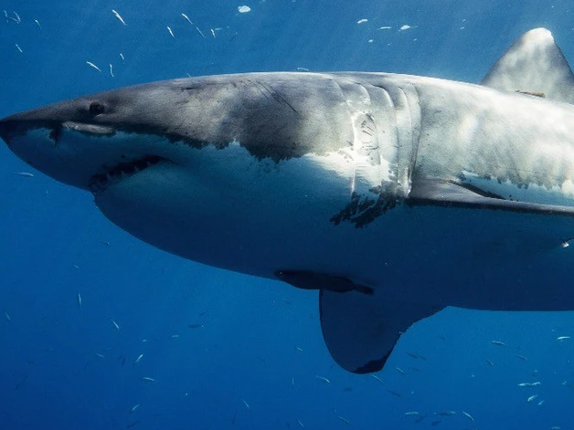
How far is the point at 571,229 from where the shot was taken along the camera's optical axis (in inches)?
94.0

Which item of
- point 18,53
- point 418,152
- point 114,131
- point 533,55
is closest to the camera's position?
point 114,131

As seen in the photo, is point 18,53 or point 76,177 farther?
point 18,53

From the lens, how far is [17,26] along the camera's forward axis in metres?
23.4

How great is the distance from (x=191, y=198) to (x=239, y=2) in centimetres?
1977

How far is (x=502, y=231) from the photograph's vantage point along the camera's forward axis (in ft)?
8.44

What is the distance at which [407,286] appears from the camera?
10.8 feet

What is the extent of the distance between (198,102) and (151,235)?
61 cm

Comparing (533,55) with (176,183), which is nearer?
(176,183)

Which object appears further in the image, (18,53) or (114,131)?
(18,53)

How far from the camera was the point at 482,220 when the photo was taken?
8.16ft

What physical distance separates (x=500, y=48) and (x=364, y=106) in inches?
881

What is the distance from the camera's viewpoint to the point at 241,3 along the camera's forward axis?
20610 mm

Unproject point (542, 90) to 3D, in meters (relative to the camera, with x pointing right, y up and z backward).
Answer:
(1.90, 0.93, -4.08)

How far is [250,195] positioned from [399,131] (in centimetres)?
79

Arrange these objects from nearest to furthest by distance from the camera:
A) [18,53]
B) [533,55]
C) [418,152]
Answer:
1. [418,152]
2. [533,55]
3. [18,53]

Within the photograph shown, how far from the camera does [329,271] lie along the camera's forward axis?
2.90 m

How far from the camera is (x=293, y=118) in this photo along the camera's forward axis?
2.42m

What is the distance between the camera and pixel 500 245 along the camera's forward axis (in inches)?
108

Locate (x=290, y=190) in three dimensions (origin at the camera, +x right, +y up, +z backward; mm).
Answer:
(18, 104, -2362)

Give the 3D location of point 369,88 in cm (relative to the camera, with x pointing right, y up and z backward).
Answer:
(41, 63, -280)

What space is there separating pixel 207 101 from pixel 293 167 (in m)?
0.44

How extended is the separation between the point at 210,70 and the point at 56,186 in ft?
56.5
